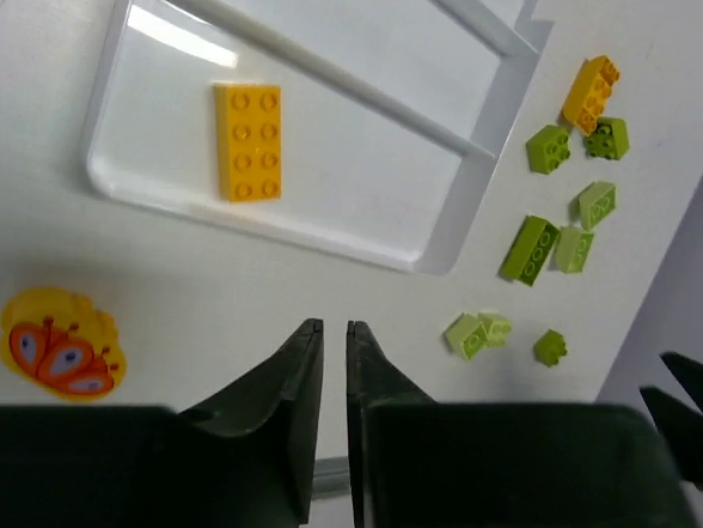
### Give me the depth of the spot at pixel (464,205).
~375 mm

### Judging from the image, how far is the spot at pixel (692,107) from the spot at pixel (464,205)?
~418 mm

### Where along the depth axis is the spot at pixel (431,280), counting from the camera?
~416 mm

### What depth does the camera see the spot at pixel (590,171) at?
~500 mm

